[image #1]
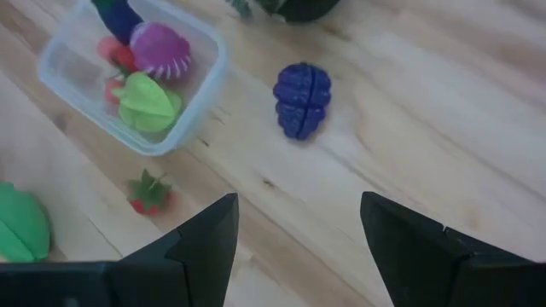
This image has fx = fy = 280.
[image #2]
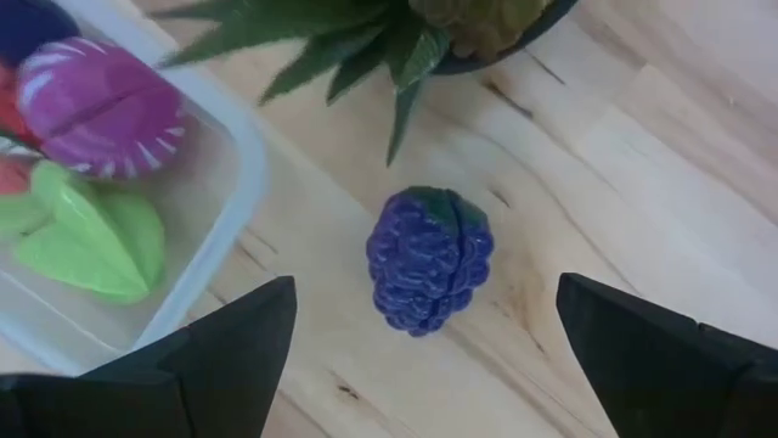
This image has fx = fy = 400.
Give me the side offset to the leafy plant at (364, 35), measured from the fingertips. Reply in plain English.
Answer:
Seen from the wrist camera, the leafy plant at (364, 35) is offset from the fingertips by 0.7 in to the left.
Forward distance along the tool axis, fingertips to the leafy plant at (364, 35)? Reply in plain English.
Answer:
Depth-wise, along the approach, the leafy plant at (364, 35) lies in front of the fingers by 0.9 in.
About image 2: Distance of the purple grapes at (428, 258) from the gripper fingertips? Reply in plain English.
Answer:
From the end effector fingertips to the purple grapes at (428, 258) it is 1.2 in.
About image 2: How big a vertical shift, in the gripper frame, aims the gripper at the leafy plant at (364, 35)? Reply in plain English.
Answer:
In the wrist camera image, the vertical offset of the leafy plant at (364, 35) from the gripper's pointing line is 2.6 in up.
